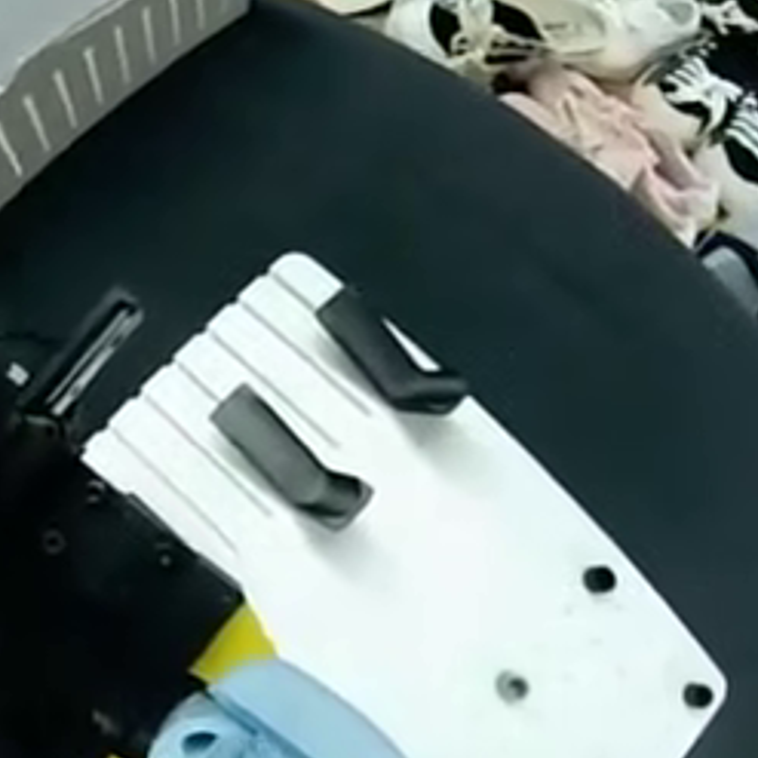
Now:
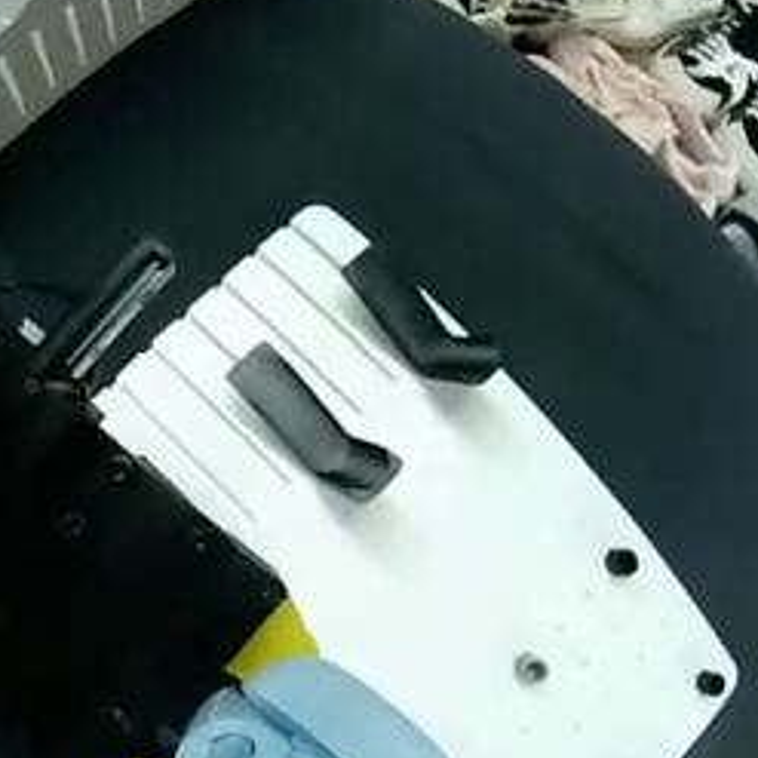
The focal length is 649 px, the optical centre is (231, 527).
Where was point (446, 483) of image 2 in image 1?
[421, 509]
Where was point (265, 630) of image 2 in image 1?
[225, 634]
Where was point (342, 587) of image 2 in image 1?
[318, 608]
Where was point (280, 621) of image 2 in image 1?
[239, 625]
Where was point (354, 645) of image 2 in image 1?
[329, 659]
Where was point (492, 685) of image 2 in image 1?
[473, 702]
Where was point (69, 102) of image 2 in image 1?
[60, 162]
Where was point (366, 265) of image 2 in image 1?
[339, 307]
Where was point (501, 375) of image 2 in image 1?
[470, 404]
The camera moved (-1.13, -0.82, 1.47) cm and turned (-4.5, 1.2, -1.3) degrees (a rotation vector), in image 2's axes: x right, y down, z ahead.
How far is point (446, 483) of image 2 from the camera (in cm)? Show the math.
Same point in image 1: (421, 509)
Lens distortion: too large to triangulate
Depth ≈ 24.6 cm
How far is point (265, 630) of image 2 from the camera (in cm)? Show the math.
Same point in image 1: (225, 634)
Lens distortion: small
Without the rotation = (225, 634) rotated by (4.5, -1.2, 1.3) degrees = (210, 582)
Shift in x = 210 − 265 = -55 px
Pixels from centre = 210 − 231 = -21 px
Depth = (focal length × move right − pixels from centre × move ahead) ÷ shift = (649 × (-1.13) − (-21) × 1.47) ÷ (-55) = (-733.37 − (-30.87)) ÷ (-55) = -702.5 ÷ (-55) = 12.8 cm
